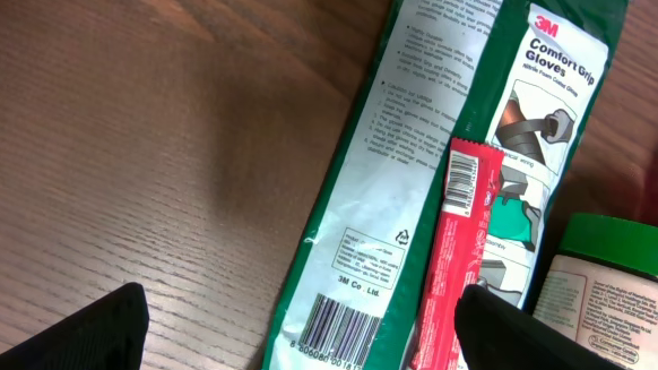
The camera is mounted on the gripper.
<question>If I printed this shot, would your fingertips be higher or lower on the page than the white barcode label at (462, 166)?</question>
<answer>The fingertips are lower in the shot.</answer>
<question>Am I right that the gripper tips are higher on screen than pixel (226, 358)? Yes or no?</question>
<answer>Yes.</answer>
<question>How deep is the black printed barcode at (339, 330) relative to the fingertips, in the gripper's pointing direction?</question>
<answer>Estimated 65 millimetres.</answer>
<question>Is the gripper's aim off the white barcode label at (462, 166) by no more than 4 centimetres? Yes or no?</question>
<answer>no</answer>
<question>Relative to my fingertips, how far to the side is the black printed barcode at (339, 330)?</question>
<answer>It's 22 millimetres right.</answer>
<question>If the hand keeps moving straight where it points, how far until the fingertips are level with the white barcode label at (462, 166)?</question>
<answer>106 millimetres in the pointing direction.</answer>
